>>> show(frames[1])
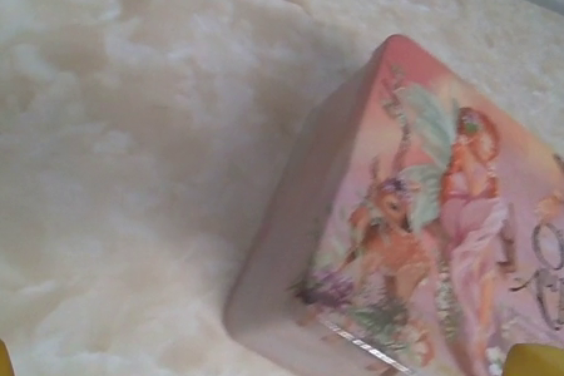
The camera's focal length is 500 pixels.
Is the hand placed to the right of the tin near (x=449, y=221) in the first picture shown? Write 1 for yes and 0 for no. 0
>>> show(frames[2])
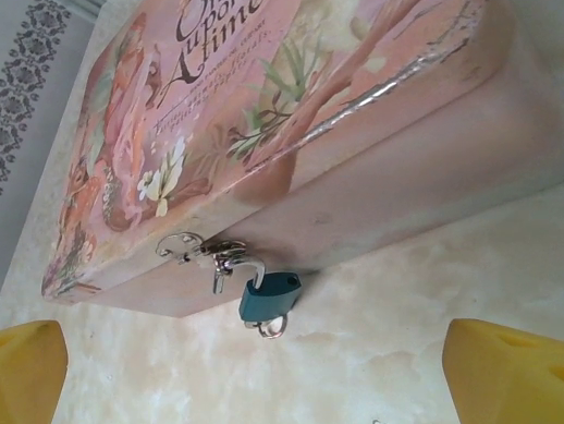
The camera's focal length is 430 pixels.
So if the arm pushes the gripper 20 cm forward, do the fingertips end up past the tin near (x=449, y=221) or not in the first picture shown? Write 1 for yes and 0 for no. 1
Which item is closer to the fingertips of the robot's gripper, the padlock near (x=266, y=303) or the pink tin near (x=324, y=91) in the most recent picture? the pink tin
